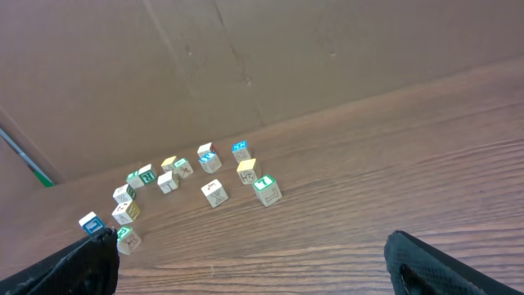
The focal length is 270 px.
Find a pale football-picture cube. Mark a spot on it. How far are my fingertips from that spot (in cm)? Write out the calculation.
Where the fingertips would meet: pixel (259, 244), depth ≈ 9.5 cm
Pale football-picture cube: pixel (214, 191), depth ≈ 43.1 cm
Forward = object depth - fingertip depth = 43.1 - 9.5 = 33.6 cm
Right of the fingertips ≈ -7.4 cm
Down from the fingertips ≈ 3.8 cm
Total distance = √(forward² + right² + down²) = √(33.6² + (-7.4)² + 3.8²) = 34.6 cm
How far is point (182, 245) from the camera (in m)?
0.390
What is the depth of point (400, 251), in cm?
8.6
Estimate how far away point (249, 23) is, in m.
0.544
